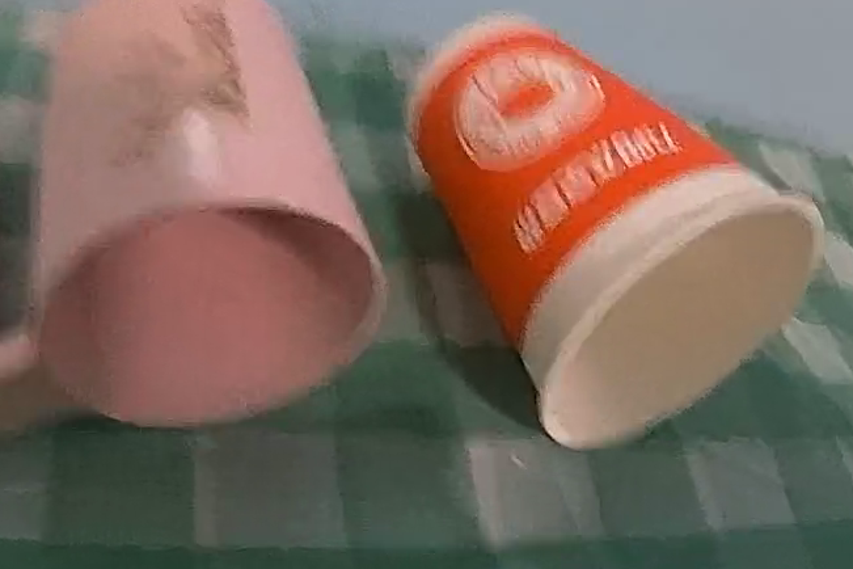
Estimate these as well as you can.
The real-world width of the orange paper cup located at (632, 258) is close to 6.9 cm.
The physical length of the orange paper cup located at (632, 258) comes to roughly 11.3 cm.
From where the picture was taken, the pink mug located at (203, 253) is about 17.2 cm away.
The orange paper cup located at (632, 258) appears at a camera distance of 16.3 cm.
